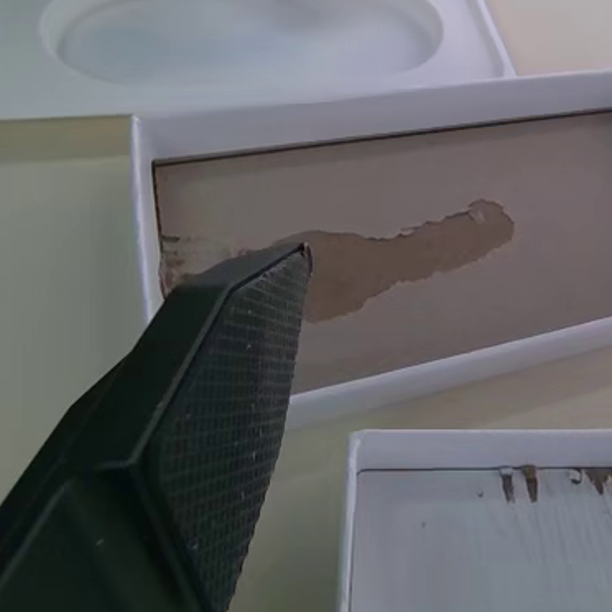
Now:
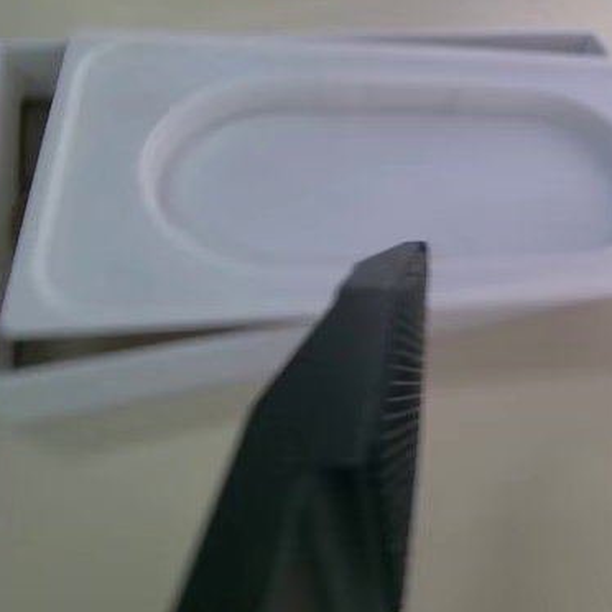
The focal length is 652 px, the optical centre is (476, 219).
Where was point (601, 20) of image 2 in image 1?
out of view
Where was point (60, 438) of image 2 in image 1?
hidden
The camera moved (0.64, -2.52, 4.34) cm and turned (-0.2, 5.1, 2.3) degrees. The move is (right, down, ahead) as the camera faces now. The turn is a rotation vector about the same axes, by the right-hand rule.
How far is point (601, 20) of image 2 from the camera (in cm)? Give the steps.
In image 1: out of view, so can't triangulate
Depth ≈ 28.9 cm
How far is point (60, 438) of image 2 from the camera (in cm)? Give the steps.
In image 1: hidden, so can't triangulate
Depth ≈ 12.2 cm
